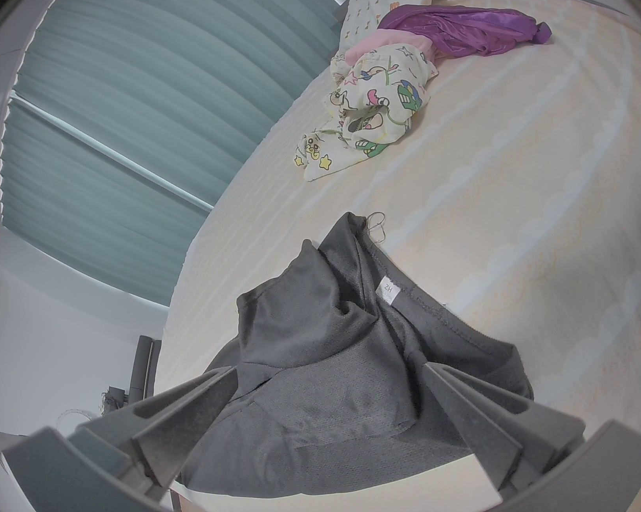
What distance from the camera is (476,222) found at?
4.95 inches

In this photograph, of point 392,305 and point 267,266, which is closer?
point 392,305

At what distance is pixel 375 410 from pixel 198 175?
5.785 ft

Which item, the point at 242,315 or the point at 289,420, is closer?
the point at 289,420

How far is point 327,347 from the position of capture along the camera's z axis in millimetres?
146

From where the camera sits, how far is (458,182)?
0.148 m

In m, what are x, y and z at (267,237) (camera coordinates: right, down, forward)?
(-0.096, -0.033, 0.363)

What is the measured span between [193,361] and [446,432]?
0.537 m

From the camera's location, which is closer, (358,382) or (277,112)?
(358,382)

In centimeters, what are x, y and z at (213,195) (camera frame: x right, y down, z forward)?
(-86.9, -50.1, 152.4)

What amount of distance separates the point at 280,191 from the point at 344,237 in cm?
28.6

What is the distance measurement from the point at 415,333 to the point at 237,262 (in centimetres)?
39.6

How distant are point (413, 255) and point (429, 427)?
0.120 metres

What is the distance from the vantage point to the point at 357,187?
0.240 metres

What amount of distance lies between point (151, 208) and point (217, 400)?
197.0 cm

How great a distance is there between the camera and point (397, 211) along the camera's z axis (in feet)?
0.600

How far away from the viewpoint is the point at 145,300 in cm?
197.4

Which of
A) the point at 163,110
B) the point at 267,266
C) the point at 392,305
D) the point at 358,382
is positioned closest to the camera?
the point at 358,382

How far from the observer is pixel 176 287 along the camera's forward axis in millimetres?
1138

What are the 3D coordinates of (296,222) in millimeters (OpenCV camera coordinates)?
(-37, -50, 308)

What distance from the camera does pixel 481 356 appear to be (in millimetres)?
87

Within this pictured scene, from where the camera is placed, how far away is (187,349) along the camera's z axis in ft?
1.573

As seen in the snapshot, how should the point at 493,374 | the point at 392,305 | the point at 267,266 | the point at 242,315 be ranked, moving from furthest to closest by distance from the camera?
the point at 267,266 > the point at 242,315 > the point at 392,305 > the point at 493,374
